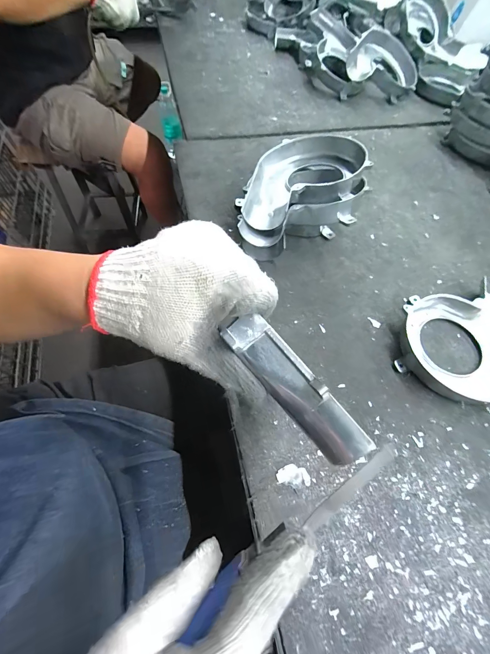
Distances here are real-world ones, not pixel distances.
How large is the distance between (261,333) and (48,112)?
2.894 feet

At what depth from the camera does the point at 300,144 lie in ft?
1.525

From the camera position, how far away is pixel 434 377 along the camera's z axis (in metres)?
0.341

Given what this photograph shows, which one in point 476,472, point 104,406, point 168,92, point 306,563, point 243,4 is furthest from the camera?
point 168,92

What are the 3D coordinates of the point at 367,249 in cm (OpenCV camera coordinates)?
(19.1, -11.9, 45.3)

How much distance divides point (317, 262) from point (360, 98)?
19.81 inches

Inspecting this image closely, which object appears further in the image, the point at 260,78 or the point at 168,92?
the point at 168,92

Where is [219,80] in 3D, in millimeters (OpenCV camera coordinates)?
(-55, -540, 648)

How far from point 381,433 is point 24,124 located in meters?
1.046

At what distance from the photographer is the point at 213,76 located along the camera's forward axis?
0.661 metres

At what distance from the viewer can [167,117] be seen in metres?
1.469

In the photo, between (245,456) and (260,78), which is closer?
(245,456)

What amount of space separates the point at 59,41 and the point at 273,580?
111.9 cm

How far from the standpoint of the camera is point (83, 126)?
0.748m

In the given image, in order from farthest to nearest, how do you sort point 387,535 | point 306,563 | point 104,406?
point 104,406
point 387,535
point 306,563

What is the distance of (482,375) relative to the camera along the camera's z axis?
355 mm

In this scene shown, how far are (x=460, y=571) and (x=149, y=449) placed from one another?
14.05 inches

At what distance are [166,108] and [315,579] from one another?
5.954 ft

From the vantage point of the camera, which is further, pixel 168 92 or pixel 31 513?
pixel 168 92

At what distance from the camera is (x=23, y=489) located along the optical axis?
0.708 feet

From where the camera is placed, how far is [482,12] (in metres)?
0.734

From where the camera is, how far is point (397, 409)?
333mm

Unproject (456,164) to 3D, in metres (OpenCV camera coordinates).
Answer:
(0.422, -0.323, 0.586)
